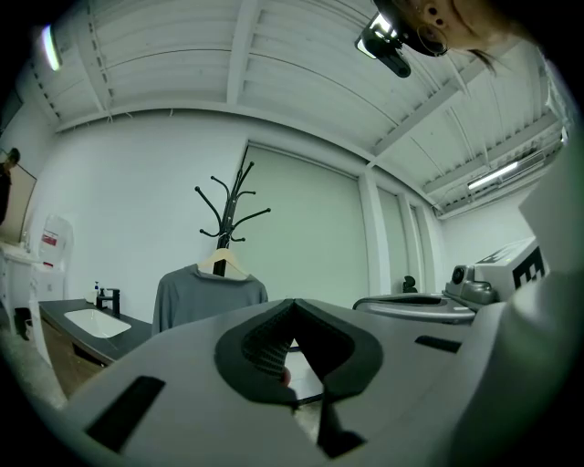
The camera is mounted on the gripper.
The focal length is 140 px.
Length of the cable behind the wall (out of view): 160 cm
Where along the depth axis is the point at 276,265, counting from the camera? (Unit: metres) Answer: 1.15 metres
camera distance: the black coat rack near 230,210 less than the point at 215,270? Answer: No
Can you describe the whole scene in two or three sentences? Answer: A wide-angle view from a gripper shows a bright room with white walls and a white beamed ceiling. A grey garment hangs from a black coat rack in the middle, with a sink and black tap to its left. Part of a person's head shows at the top right, and another person is at the far left edge.
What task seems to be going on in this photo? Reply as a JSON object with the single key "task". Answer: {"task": "handling a garment on a coat rack with a gripper"}
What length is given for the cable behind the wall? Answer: The cable behind the wall is given as 160 cm long.
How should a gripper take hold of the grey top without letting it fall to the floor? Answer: Grip it gently together with its hanger.
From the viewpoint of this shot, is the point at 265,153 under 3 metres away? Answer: Yes
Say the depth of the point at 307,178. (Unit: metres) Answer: 1.55 metres
